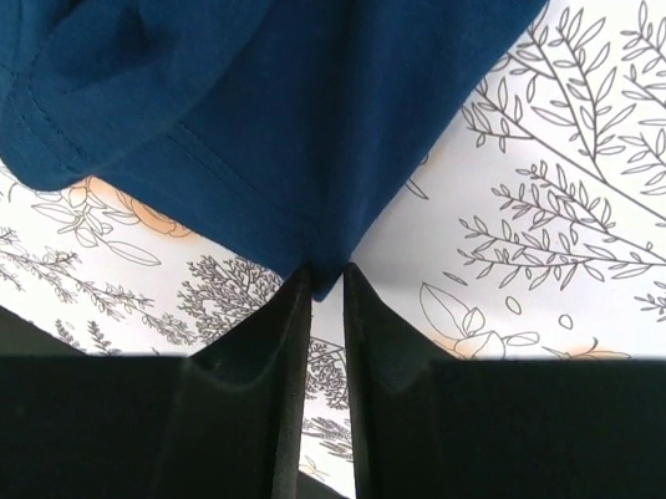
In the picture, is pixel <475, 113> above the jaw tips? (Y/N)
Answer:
Y
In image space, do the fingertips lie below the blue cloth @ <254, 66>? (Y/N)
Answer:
Y
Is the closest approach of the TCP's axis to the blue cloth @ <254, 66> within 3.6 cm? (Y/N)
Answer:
N
